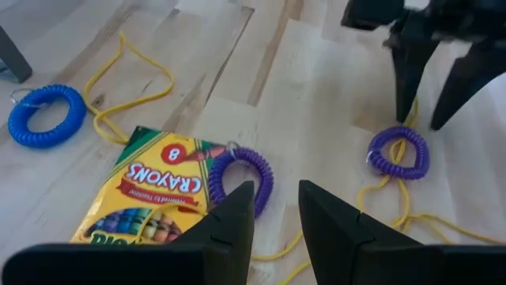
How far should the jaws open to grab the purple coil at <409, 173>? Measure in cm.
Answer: About 5.1 centimetres
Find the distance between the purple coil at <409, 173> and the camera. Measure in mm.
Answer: About 202 millimetres
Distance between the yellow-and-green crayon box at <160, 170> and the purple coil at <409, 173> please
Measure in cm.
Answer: About 19.0 centimetres
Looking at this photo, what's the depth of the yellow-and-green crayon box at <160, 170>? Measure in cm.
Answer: About 17.5 centimetres
